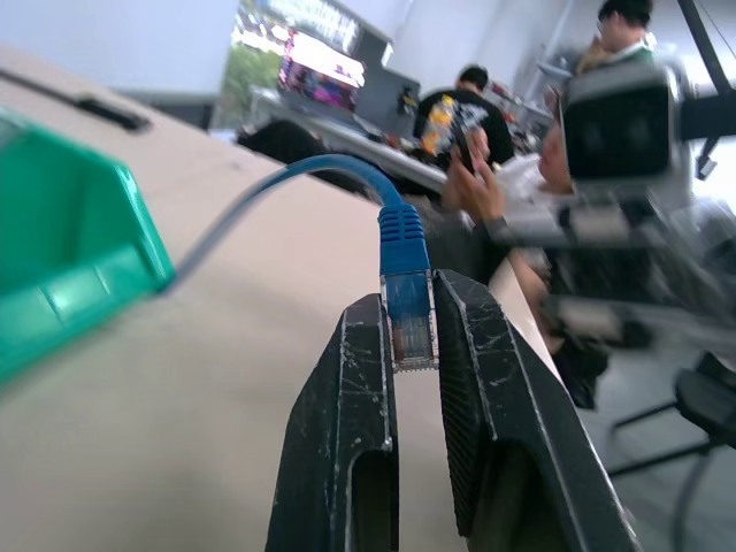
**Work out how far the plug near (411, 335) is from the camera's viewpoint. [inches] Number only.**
3.5

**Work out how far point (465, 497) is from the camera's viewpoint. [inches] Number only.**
2.5

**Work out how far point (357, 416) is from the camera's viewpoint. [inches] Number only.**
2.4

